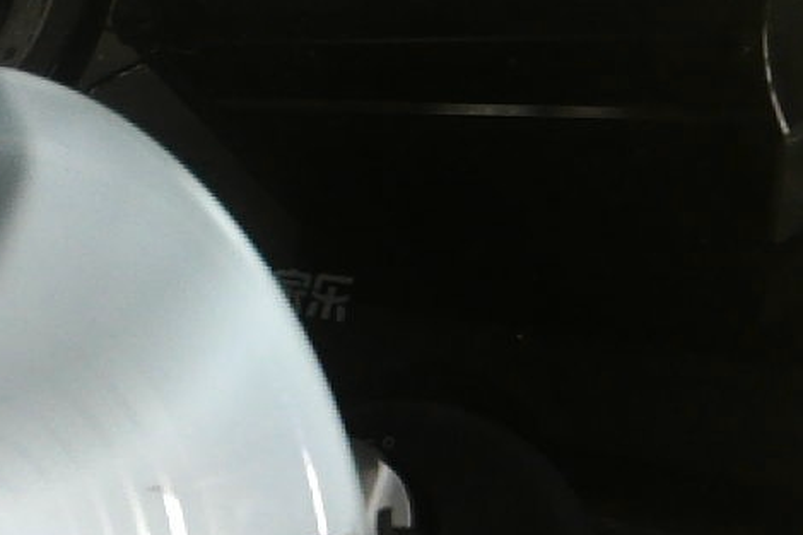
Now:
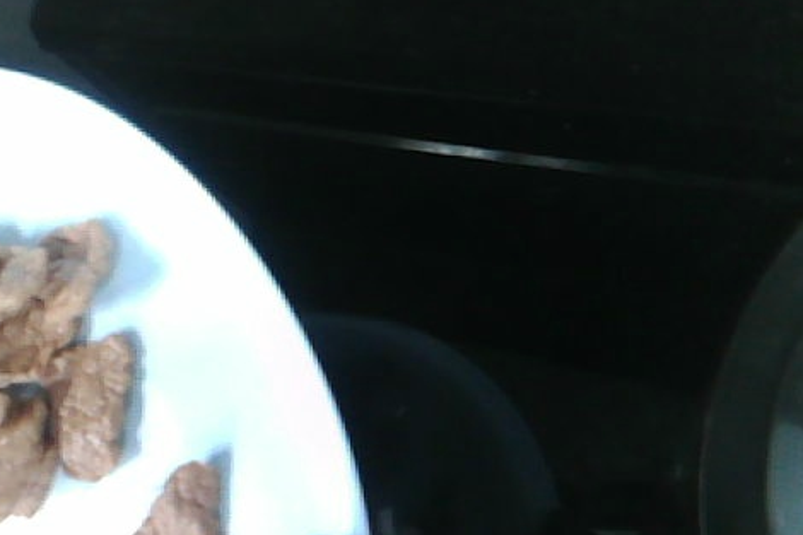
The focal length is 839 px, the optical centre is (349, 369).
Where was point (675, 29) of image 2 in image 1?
out of view
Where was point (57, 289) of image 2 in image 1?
out of view
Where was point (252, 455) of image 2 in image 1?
out of view
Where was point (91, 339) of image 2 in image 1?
out of view
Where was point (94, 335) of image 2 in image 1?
out of view
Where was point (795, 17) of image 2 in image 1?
out of view
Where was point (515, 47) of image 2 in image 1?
out of view
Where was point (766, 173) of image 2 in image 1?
out of view
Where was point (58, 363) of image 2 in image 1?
out of view
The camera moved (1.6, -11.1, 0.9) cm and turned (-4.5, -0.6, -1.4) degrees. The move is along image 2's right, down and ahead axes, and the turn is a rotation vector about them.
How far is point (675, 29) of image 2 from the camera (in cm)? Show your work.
Match in image 1: out of view, so can't triangulate
Estimated depth ≈ 24.4 cm
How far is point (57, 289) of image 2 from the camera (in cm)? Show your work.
Match in image 1: out of view, so can't triangulate
Estimated depth ≈ 14.2 cm
